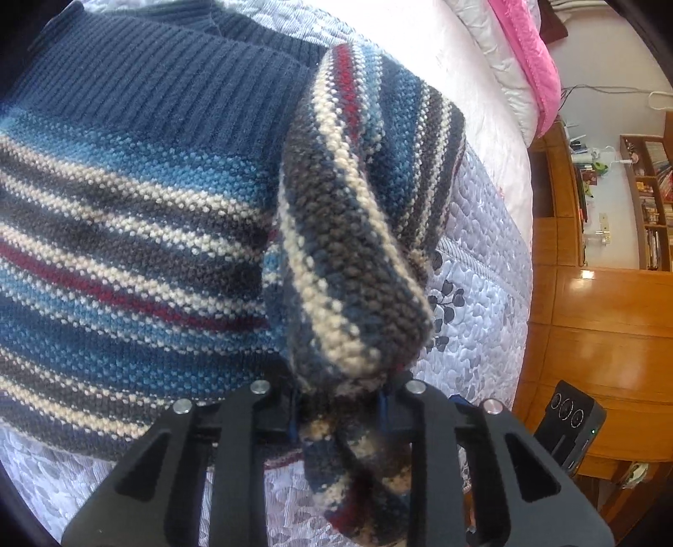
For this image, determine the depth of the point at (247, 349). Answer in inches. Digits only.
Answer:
4.8
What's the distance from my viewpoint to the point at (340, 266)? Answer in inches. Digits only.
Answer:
3.3
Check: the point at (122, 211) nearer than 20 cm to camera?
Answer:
Yes
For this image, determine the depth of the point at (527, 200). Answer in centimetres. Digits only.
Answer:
48.4
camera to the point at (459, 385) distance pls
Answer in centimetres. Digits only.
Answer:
26.2
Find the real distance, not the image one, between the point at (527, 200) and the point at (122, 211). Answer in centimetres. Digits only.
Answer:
70.3
